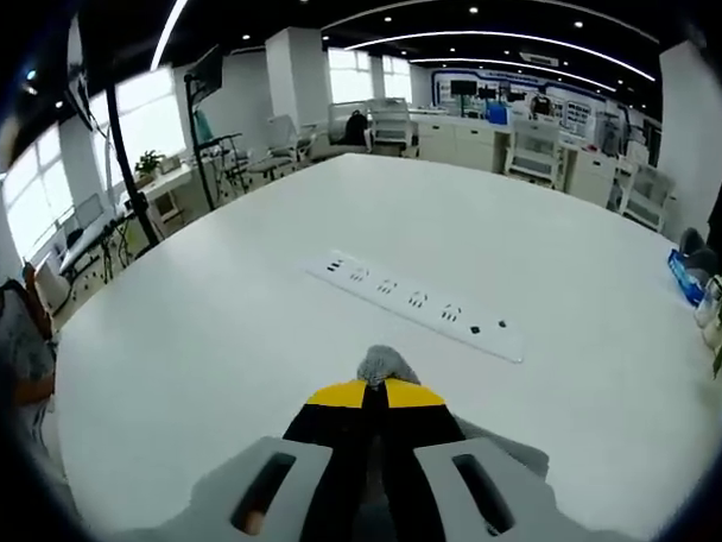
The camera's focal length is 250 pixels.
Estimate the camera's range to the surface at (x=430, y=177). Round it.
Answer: It's about 62 cm away.
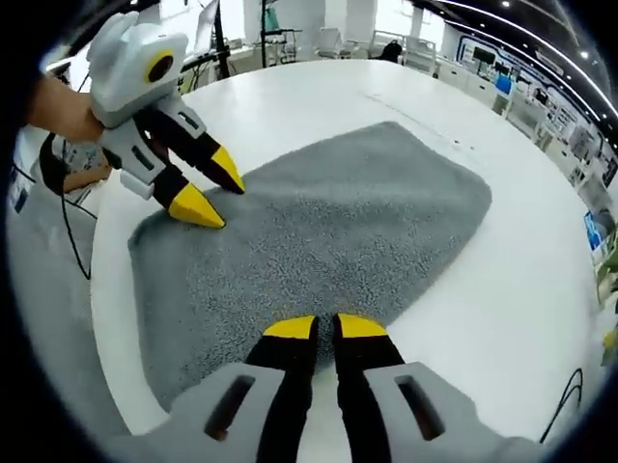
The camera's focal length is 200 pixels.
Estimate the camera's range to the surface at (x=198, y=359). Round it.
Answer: It's about 10 cm away.
